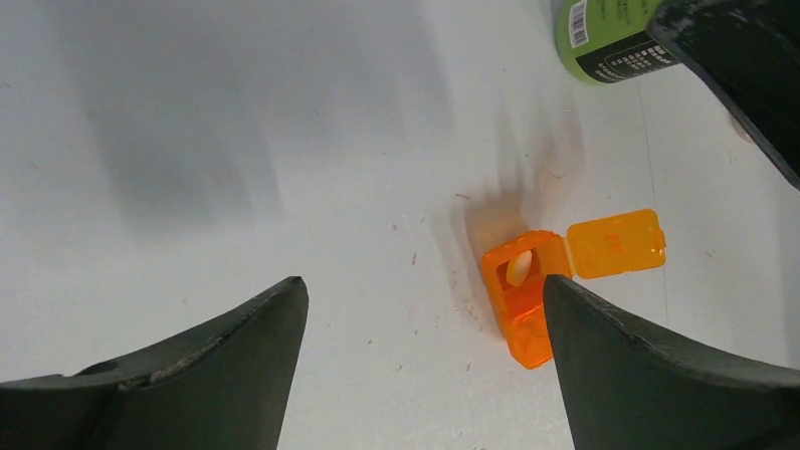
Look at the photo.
- The orange box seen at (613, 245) — left of the gripper or not?
1: No 2: Yes
- 1: No
- The green bottle — left of the gripper or not?
1: No 2: Yes
- 1: No
- Does the TCP fall short of the orange box after 2 centimetres along its heading?
1: No 2: Yes
- 2: Yes
- Along the gripper's forward direction, how far do the fingertips have left to the green bottle?
1: 10.3 centimetres 2: 6.3 centimetres 3: 3.8 centimetres
- 1: 10.3 centimetres
